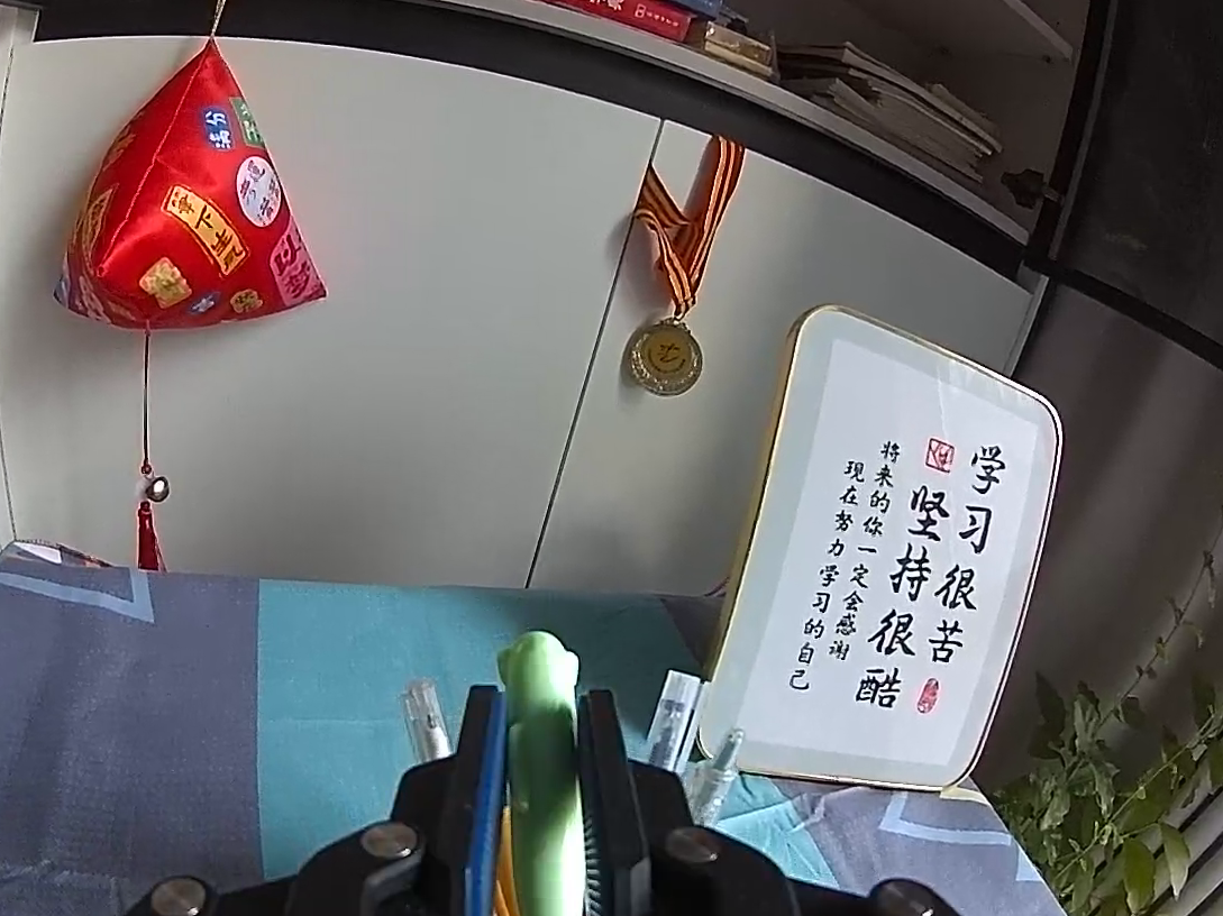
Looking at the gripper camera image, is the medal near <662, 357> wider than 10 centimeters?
nope
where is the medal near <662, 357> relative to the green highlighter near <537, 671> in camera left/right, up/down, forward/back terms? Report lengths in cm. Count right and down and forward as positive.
[+9.7, -17.8, +44.5]
